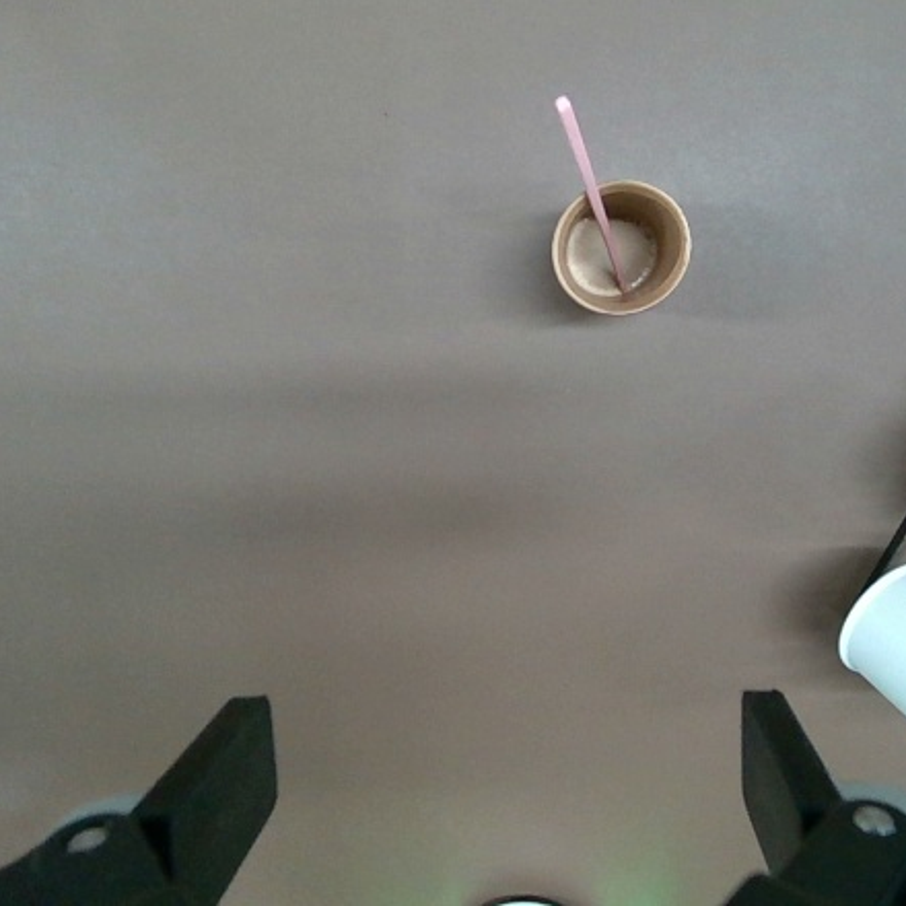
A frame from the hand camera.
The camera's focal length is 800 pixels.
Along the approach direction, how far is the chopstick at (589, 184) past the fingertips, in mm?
305
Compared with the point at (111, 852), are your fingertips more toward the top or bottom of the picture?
top
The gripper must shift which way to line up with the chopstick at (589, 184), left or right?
right
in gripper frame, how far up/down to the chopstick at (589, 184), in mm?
156 up
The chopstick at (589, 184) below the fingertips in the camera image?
no
